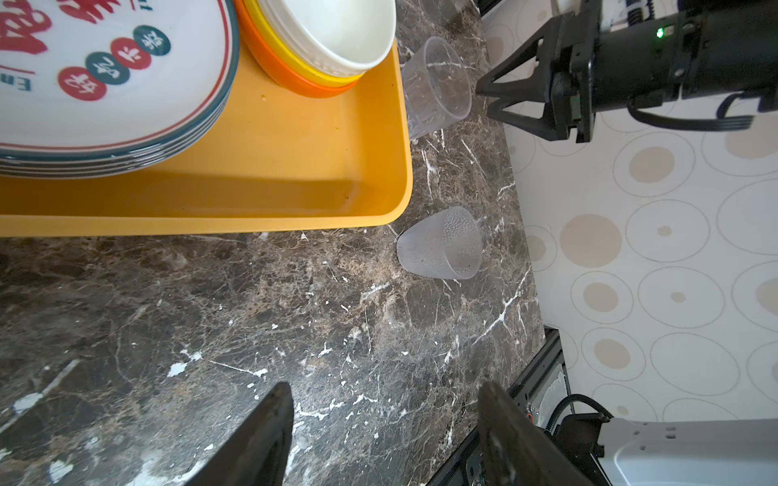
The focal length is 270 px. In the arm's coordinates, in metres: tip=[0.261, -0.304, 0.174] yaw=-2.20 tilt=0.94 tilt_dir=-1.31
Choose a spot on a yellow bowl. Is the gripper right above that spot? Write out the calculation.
Yellow bowl: pixel (293, 61)
Going straight down, the gripper lands at: (247, 349)
Error right in the picture ≈ -0.007 m (measured parallel to the ground, though from here the point appears right of the landing spot)
Error up in the picture ≈ 0.193 m
Picture right, in the arm's axes = (cos(yaw), sin(yaw)) = (cos(-2.20), sin(-2.20)) = (-0.589, -0.808)
Picture up, in the arm's axes = (-sin(yaw), cos(yaw)) = (0.808, -0.589)
Move = error right · picture right + error up · picture up = -0.007 · (-0.589, -0.808) + 0.193 · (0.808, -0.589) = (0.160, -0.108) m
Target = tip + move = (0.261, -0.304) + (0.160, -0.108) = (0.421, -0.412) m
Distance to move = √(0.160² + (-0.108)²) = 0.193 m
Lined up (within 0.02 m)? 0.193 ≥ 0.02, so no
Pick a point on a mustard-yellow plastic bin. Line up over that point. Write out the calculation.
Mustard-yellow plastic bin: pixel (298, 163)
Going straight down, the gripper lands at: (247, 349)
Error right in the picture ≈ 0.028 m
Error up in the picture ≈ 0.157 m
Picture right, in the arm's axes = (cos(yaw), sin(yaw)) = (cos(-2.20), sin(-2.20)) = (-0.589, -0.808)
Picture up, in the arm's axes = (-sin(yaw), cos(yaw)) = (0.808, -0.589)
Move = error right · picture right + error up · picture up = 0.028 · (-0.589, -0.808) + 0.157 · (0.808, -0.589) = (0.110, -0.115) m
Target = tip + move = (0.261, -0.304) + (0.110, -0.115) = (0.371, -0.419) m
Distance to move = √(0.110² + (-0.115)²) = 0.159 m
Lined up before moving (within 0.02 m)? 0.159 ≥ 0.02, so no
